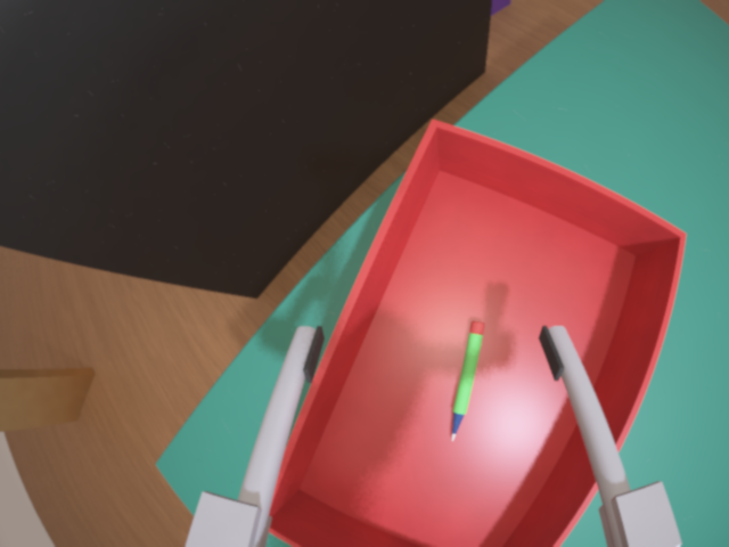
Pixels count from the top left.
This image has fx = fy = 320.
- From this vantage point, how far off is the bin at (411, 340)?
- 22.4 cm, roughly.
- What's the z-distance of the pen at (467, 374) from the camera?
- About 20.1 cm.
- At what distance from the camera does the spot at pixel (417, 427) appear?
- About 21.3 cm.
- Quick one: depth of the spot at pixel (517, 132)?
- Somewhere near 23.0 cm.
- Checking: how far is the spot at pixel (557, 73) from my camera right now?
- Roughly 22.8 cm.
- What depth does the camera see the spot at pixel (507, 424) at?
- Depth: 19.7 cm.
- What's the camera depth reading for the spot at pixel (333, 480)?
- I'd estimate 22.1 cm.
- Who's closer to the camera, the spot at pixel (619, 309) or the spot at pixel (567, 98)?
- Closer: the spot at pixel (619, 309)
